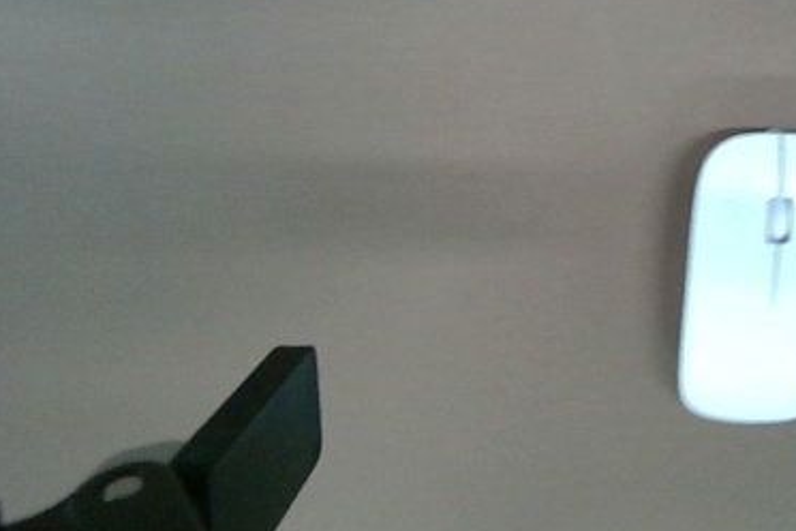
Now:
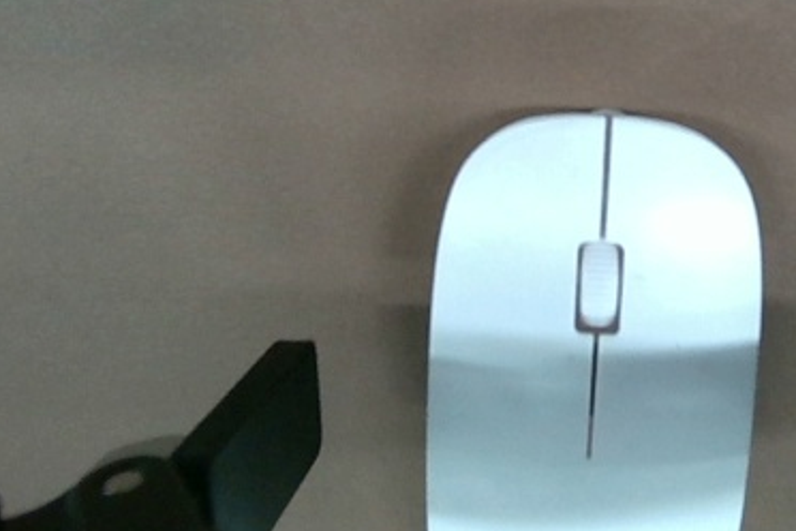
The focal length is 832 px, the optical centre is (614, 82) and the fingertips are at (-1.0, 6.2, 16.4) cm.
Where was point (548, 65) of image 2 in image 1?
[742, 105]
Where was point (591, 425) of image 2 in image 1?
[773, 289]
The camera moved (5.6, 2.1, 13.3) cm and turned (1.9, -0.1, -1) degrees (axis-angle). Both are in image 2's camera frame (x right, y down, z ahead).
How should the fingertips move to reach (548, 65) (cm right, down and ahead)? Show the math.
Match in image 1: (742, 105)
Lens distortion: small
With the camera's turn undone = (742, 105) rotated by (-1.9, 0.1, 1) degrees = (743, 135)
Shift in x = 743 - 548 = 195 px
Pixels from centre = 743 - 614 = 129 px
Depth = (focal length × move right - pixels from centre × move ahead) / shift = (832 × 5.6 - 129 × 13.3) / 195 = (4659.2 - 1715.7) / 195 = 2943.5 / 195 = 15.1 cm
Right of the camera = (x - centre x) × depth / focal length = (548 - 614) × 15.1 / 832 = -1.2 cm
Down from the camera = (y - centre y) × depth / focal length = (65 - 82) × 15.1 / 832 = -0.3 cm
Offset = (right, down, depth) - fingertips = (-1.2, -0.3, 15.1) - (-1.0, 6.2, 16.4) = (-0.2, -6.5, -1.3) cm
Is that point where the fingertips would close? no
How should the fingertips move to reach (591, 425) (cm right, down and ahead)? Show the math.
Match in image 1: (773, 289)
Lens distortion: small
With the camera's turn undone = (773, 289) rotated by (-1.9, 0.1, 1) degrees = (772, 321)
Shift in x = 772 - 591 = 181 px
Pixels from centre = 772 - 614 = 158 px
Depth = (focal length × move right - pixels from centre × move ahead) / shift = (832 × 5.6 - 158 × 13.3) / 181 = (4659.2 - 2101.4) / 181 = 2557.8 / 181 = 14.1 cm
Right of the camera = (x - centre x) × depth / focal length = (591 - 614) × 14.1 / 832 = -0.4 cm
Down from the camera = (y - centre y) × depth / focal length = (425 - 82) × 14.1 / 832 = 5.8 cm
Offset = (right, down, depth) - fingertips = (-0.4, 5.8, 14.1) - (-1.0, 6.2, 16.4) = (0.6, -0.4, -2.3) cm
Is that point where the fingertips would close? yes
